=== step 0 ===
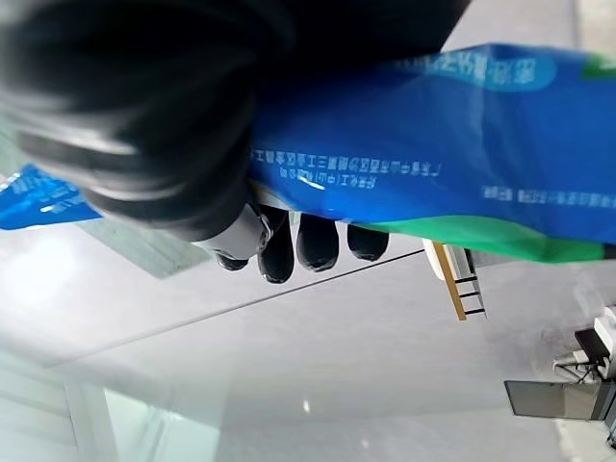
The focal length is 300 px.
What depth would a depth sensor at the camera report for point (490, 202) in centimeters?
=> 7.8cm, roughly.
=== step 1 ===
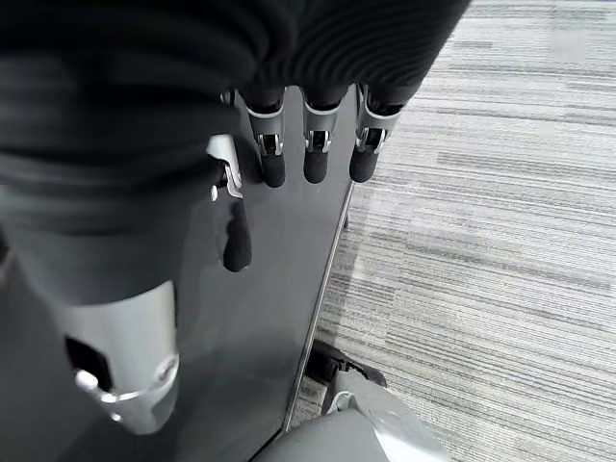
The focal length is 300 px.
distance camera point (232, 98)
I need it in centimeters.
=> The camera is 10.8cm from point (232, 98).
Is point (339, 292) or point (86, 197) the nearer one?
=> It looks like point (86, 197) is nearer.
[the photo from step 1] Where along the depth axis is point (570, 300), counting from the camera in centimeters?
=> Around 51.2cm.
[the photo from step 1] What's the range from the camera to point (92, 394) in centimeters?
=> Roughly 7.8cm.
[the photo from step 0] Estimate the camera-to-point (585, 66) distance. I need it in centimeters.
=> About 6.6cm from the camera.
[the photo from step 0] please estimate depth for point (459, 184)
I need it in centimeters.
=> I'd say 8.0cm.
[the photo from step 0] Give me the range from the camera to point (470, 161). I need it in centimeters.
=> 7.8cm from the camera.
